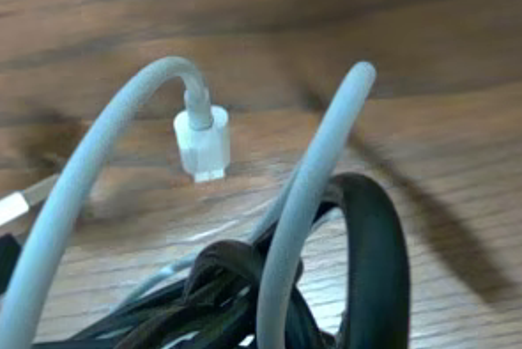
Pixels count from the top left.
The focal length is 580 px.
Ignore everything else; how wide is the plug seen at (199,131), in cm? About 1.7cm, judging by the image.
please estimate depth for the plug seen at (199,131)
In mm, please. Estimated at 184mm.
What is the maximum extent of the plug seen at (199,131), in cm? 2.7cm, roughly.
